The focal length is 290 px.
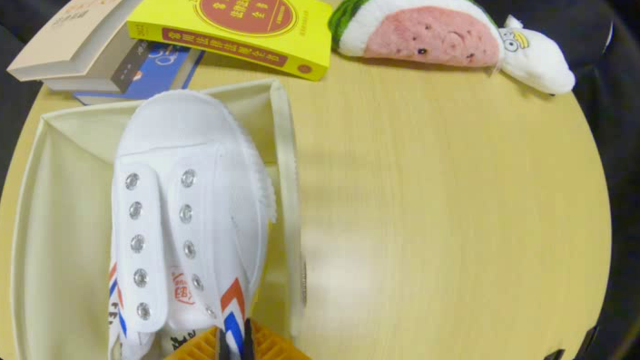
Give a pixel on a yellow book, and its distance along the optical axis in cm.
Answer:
(236, 21), 31.0 cm

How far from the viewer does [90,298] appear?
7.09 inches

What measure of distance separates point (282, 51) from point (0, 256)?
52.5cm

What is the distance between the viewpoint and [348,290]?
10.97 inches

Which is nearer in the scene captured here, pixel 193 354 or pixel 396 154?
pixel 193 354

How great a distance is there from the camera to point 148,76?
0.309 metres

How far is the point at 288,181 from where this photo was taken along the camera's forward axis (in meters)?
0.146

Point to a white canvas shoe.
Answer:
(187,220)

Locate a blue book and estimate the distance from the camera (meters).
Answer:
[163, 72], 0.315 meters

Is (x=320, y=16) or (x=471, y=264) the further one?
(x=320, y=16)

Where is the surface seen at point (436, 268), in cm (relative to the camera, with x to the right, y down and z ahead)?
(13.8, 10.9, 30.0)

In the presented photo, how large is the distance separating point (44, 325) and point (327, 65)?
42.5 cm

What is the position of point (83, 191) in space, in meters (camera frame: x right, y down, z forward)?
(-0.204, 0.008, 0.194)

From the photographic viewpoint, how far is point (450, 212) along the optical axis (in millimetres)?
330

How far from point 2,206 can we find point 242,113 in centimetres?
43.3

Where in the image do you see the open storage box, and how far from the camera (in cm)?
[59, 229], 15.8 cm

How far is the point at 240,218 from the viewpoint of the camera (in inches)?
4.80

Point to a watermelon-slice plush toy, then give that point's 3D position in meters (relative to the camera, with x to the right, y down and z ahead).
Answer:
(427, 30), at (0.155, -0.220, 0.314)

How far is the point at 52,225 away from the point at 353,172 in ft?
0.992

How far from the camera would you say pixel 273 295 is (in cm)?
26.4

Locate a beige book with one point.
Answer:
(82,30)

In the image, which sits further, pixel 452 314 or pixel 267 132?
pixel 452 314

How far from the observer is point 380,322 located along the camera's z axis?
27.0cm
